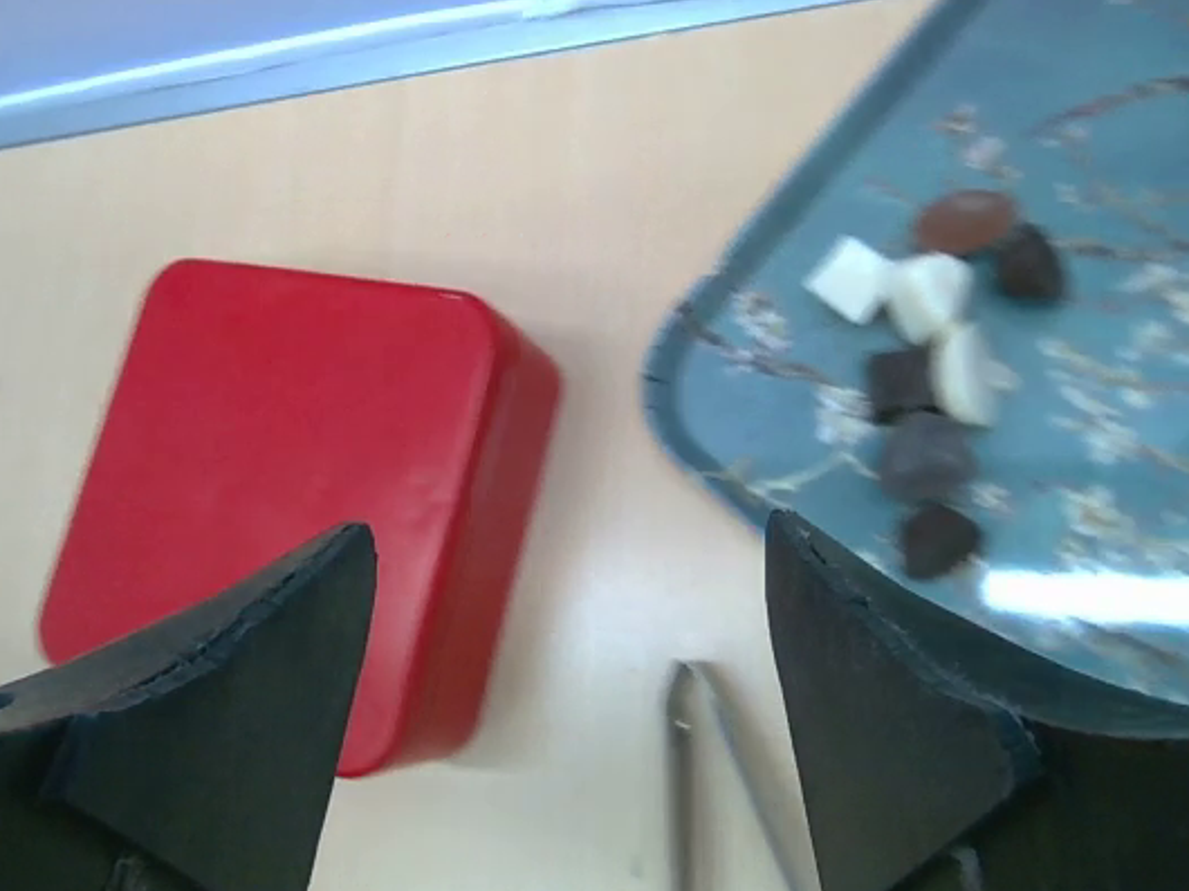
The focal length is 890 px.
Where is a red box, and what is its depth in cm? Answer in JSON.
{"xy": [288, 405], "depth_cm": 35.0}
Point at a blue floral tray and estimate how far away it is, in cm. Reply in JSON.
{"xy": [1136, 104], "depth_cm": 33.9}
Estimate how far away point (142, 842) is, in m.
0.074
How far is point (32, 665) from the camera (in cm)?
44.5
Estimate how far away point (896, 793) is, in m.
0.086
